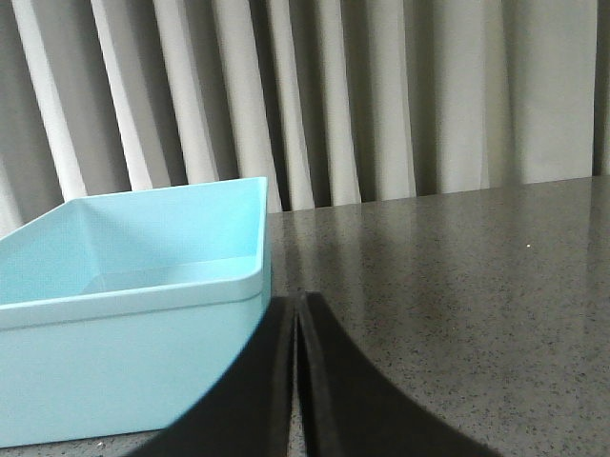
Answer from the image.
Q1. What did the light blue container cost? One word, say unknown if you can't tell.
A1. Unknown

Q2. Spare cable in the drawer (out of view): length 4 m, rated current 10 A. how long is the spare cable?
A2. The spare cable is 4 m long.

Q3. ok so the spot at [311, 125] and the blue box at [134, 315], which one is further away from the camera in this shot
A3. the spot at [311, 125]

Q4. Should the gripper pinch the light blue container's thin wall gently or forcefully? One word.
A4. Gently

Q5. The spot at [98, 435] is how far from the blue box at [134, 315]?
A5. around 9.3 centimetres

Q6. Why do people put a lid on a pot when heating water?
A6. A lid traps heat and steam, so the water boils sooner.

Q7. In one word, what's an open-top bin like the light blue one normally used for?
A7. Storage

